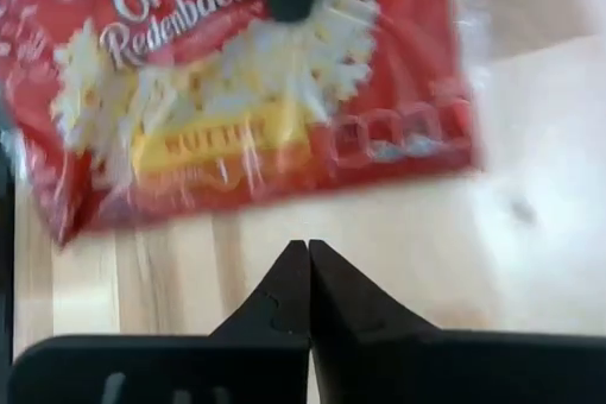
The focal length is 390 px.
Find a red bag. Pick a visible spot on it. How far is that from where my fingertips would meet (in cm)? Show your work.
Where the fingertips would meet: pixel (305, 259), depth: about 10.9 cm
Red bag: pixel (195, 107), depth: about 15.0 cm
Ahead = object depth - fingertip depth = 15.0 - 10.9 = 4.1 cm
Right of the fingertips: about -3.9 cm
Down from the fingertips: about -5.2 cm
Distance = sqrt(ahead^2 + right^2 + down^2) = sqrt(4.1^2 + (-3.9)^2 + (-5.2)^2) = 7.7 cm
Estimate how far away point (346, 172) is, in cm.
12.8
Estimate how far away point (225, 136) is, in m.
0.144
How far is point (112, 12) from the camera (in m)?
0.165
